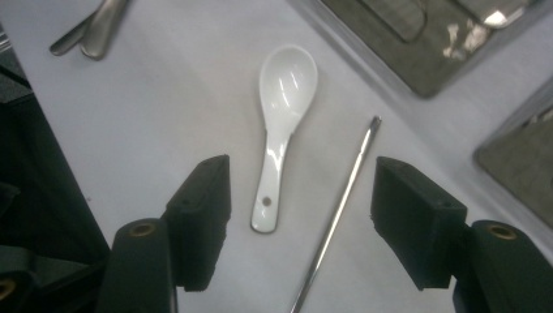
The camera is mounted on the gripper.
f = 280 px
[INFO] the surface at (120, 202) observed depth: 0.195 meters
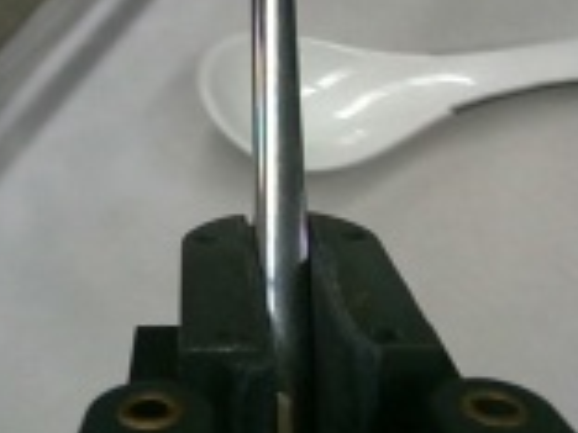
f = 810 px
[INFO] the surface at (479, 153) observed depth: 0.226 meters
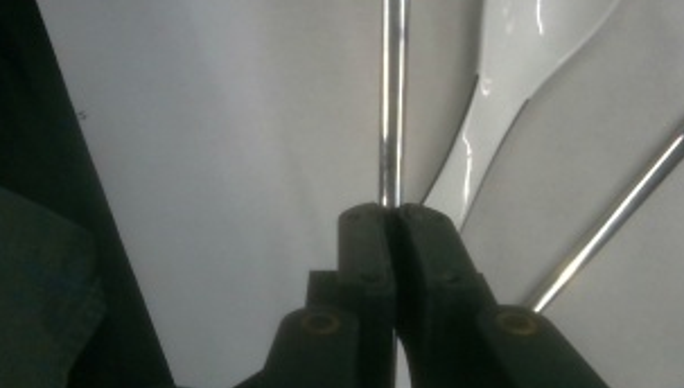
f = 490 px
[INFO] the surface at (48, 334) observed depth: 0.214 meters
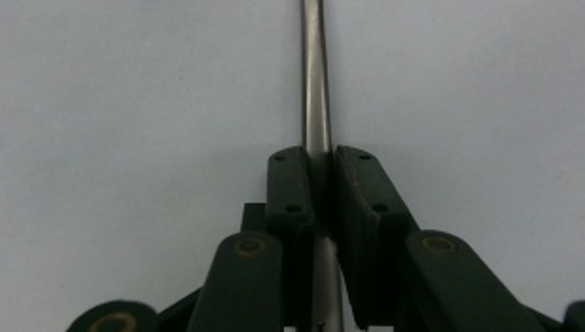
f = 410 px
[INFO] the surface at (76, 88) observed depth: 0.104 meters
